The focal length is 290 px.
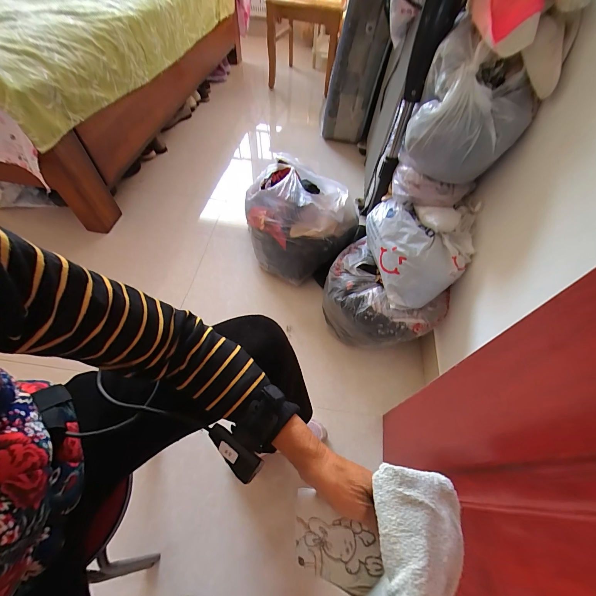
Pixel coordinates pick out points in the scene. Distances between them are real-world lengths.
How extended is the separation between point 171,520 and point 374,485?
2.055 feet

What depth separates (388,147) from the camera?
799mm

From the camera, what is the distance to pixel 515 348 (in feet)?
1.158

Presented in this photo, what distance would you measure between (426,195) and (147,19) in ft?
3.829

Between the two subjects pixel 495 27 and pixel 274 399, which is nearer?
pixel 274 399

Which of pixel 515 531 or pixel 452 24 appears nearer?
pixel 515 531

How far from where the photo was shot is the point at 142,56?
102.7 centimetres

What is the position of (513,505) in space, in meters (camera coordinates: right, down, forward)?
(0.236, 0.227, 0.322)

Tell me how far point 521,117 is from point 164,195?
1.222 meters

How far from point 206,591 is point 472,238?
3.215ft

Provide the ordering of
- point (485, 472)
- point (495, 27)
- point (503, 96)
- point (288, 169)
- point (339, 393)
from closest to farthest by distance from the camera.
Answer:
point (485, 472) → point (495, 27) → point (503, 96) → point (339, 393) → point (288, 169)

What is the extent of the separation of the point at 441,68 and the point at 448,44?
4.1cm

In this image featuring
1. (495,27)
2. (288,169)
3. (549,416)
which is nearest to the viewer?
(549,416)

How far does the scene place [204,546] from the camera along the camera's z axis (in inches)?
25.90

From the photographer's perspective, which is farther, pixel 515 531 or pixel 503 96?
pixel 503 96

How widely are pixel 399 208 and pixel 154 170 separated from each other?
3.692ft

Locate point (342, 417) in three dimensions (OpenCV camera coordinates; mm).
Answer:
(120, 325, 801)

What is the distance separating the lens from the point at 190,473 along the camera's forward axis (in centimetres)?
73.7

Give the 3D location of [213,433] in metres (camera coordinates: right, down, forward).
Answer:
(-0.098, 0.157, 0.341)

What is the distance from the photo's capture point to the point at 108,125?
108.1 centimetres

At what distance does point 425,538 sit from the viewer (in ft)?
0.856

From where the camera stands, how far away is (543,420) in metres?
0.297

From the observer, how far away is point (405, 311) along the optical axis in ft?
2.632
